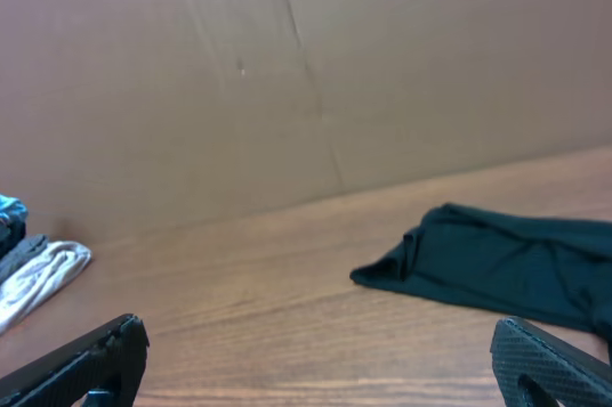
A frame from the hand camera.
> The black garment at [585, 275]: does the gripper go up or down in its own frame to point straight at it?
down
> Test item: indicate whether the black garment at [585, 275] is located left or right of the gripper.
right
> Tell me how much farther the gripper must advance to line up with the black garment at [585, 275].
around 186 millimetres
